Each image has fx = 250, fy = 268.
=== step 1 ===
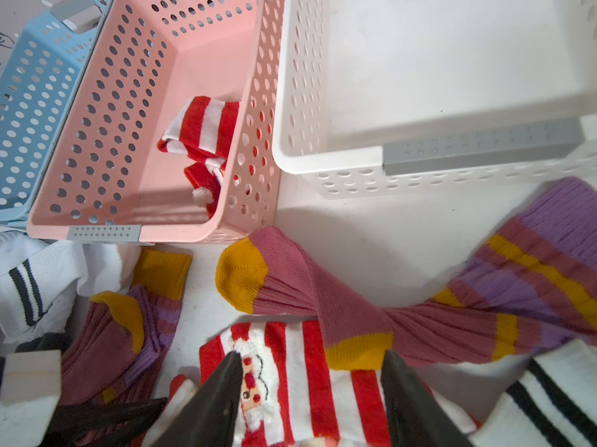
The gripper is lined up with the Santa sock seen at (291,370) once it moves 1.3 centimeters left and 7.7 centimeters down.
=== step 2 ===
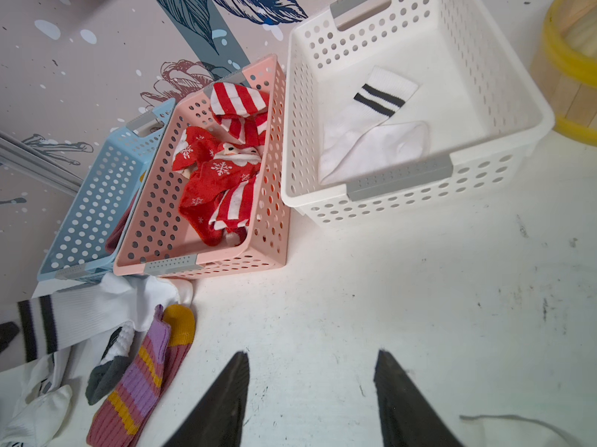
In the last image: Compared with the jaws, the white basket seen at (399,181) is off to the right.
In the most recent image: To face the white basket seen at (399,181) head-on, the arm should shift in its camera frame up.
